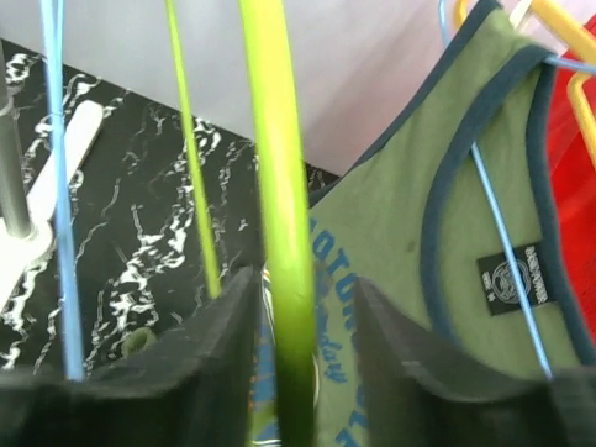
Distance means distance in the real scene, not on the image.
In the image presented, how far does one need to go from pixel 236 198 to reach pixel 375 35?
10.60 inches

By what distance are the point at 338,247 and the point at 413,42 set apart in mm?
230

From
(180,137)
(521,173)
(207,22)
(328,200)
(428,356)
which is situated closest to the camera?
(428,356)

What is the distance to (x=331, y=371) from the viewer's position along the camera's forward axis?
1.396 feet

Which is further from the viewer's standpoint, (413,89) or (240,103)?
(240,103)

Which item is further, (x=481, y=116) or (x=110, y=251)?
(x=110, y=251)

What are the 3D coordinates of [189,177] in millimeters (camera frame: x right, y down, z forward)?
(-139, -59, 624)

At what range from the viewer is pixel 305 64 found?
54.4 cm

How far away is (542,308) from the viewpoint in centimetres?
28.5

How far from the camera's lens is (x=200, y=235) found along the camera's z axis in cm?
59.3

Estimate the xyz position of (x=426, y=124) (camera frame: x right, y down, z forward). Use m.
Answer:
(0.094, -0.073, 0.352)

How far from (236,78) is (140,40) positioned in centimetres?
11.8

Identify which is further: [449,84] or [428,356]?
[449,84]

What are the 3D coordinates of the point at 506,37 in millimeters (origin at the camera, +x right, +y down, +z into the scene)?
(130, -116, 296)

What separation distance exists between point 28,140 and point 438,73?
472 millimetres

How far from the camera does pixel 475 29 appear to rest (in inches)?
12.44

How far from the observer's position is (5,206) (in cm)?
42.0

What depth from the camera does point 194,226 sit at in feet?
1.97

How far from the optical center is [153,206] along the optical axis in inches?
23.24

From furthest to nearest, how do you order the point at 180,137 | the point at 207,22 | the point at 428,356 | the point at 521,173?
the point at 180,137
the point at 207,22
the point at 521,173
the point at 428,356

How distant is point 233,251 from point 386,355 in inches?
20.67

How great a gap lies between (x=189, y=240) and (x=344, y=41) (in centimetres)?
29.1

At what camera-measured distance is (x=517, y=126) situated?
11.80 inches
